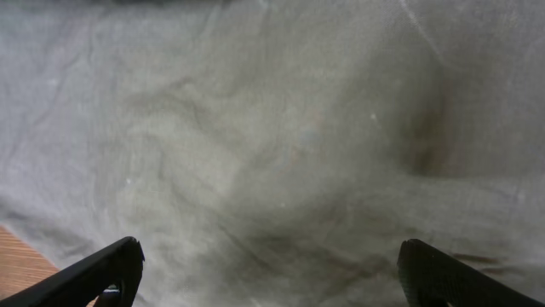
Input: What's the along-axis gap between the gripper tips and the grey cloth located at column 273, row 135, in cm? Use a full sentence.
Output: Along the gripper's pointing direction, the grey cloth located at column 273, row 135 lies ahead of the fingertips by 8.5 cm.
